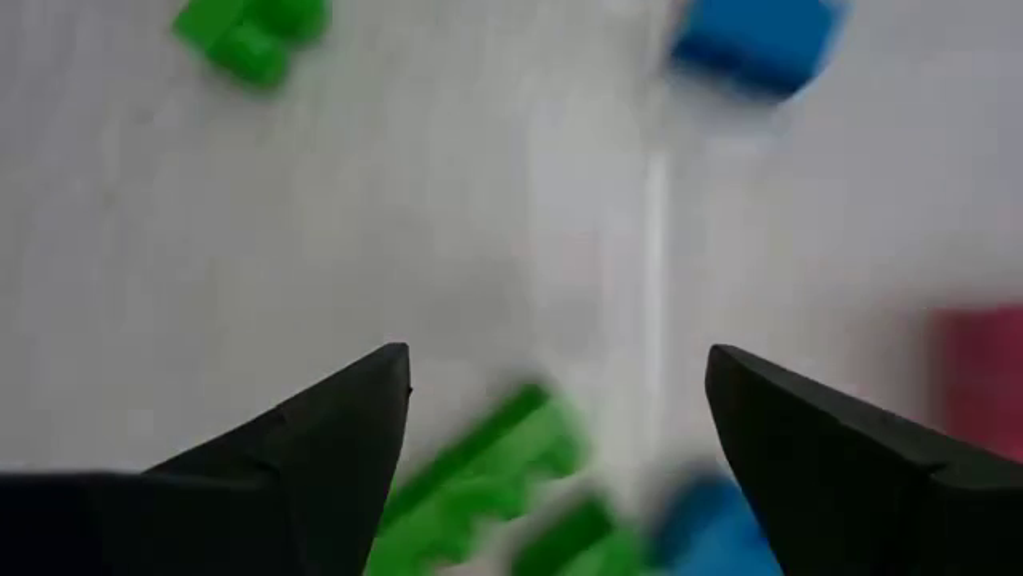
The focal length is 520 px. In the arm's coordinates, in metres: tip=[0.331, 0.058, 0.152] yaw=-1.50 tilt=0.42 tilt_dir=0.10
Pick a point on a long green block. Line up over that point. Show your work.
Long green block: pixel (478, 464)
Spot straight below the gripper: (536, 341)
Offset right in the picture ≈ -0.027 m
Offset up in the picture ≈ -0.054 m
Picture right, in the arm's axes = (cos(yaw), sin(yaw)) = (cos(-1.50), sin(-1.50)) = (0.071, -0.997)
Picture up, in the arm's axes = (-sin(yaw), cos(yaw)) = (0.997, 0.071)
Move = offset right × picture right + offset up × picture up = -0.027 × (0.071, -0.997) + (-0.054) × (0.997, 0.071) = (-0.056, 0.023) m
Goal = tip + move = (0.331, 0.058) + (-0.056, 0.023) = (0.275, 0.081) m
Distance to move = √((-0.056)² + 0.023²) = 0.061 m
Lined up before the move (within 0.02 m)? 0.061 ≥ 0.02, so no
